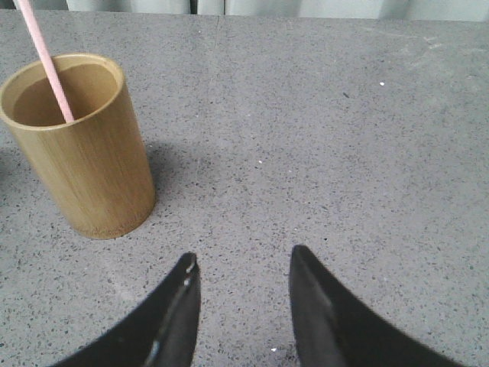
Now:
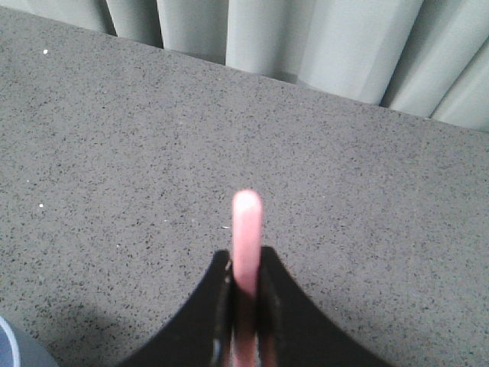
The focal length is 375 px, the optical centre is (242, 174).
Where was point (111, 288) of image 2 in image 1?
out of view
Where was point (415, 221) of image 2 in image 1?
[212, 65]
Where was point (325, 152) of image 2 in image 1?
[149, 43]
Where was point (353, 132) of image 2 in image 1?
[169, 30]
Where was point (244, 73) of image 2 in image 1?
[83, 11]
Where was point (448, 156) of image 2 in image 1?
[234, 31]
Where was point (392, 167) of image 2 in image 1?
[196, 42]
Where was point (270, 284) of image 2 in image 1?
on the gripper
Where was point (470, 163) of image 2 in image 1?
[249, 32]
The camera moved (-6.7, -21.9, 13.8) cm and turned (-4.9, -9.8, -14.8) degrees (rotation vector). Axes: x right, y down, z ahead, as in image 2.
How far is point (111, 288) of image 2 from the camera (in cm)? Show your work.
In image 1: out of view, so can't triangulate
Depth by eye ≈ 29.1 cm
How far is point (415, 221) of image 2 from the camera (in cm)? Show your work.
In image 1: (212, 65)
Lens distortion: small
With the camera's turn undone = (212, 65) rotated by (4.9, 9.8, 14.8) degrees = (310, 33)
Disparity in y = 33 − 221 = -188 px
Pixels from centre = 33 − 174 = -141 px
Depth = (focal length × move down − pixels from centre × move ahead) ÷ disparity = (375 × (-21.9) − (-141) × 13.8) ÷ (-188) = (-8212.5 − (-1945.8)) ÷ (-188) = -6266.7 ÷ (-188) = 33.3 cm
